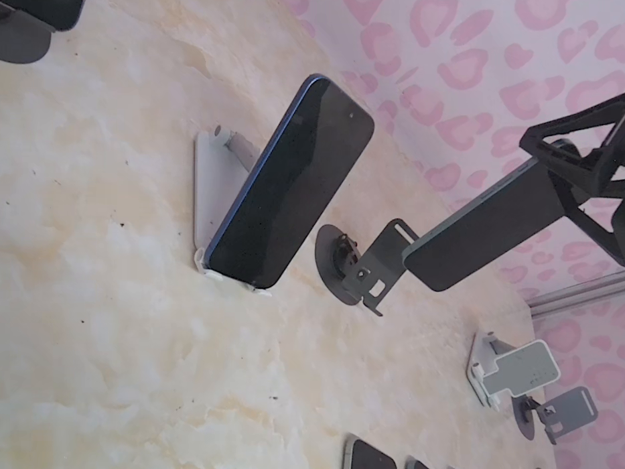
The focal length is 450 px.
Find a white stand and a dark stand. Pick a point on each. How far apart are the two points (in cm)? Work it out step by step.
White stand: pixel (505, 370), depth ≈ 62.4 cm
Dark stand: pixel (1, 32), depth ≈ 28.7 cm
Difference across the image ≈ 55.8 cm
Depth difference = 62.4 - 28.7 = 33.7 cm
Total distance = sqrt(difference across the image^2 + depth difference^2) = sqrt(55.8^2 + 33.7^2) = 65.2 cm
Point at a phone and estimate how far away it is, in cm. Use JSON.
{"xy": [309, 157], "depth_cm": 31.6}
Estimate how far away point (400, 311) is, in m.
0.56
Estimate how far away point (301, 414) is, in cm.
38.1
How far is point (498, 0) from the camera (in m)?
0.57
